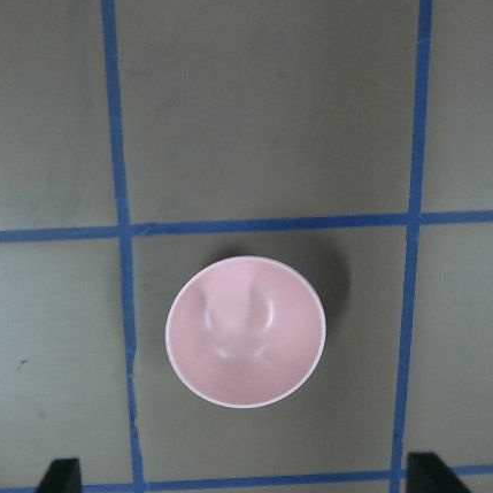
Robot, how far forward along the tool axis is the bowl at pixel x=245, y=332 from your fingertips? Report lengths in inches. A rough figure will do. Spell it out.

Eleven inches.

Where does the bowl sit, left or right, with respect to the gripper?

Right.

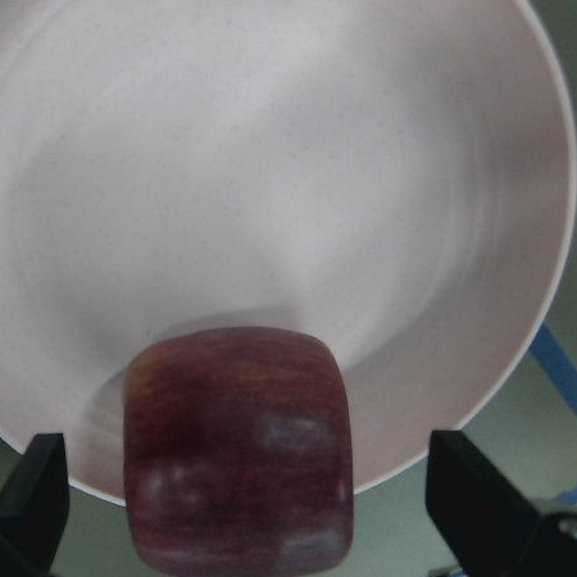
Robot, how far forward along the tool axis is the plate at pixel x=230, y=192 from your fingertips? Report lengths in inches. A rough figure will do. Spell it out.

Two inches.

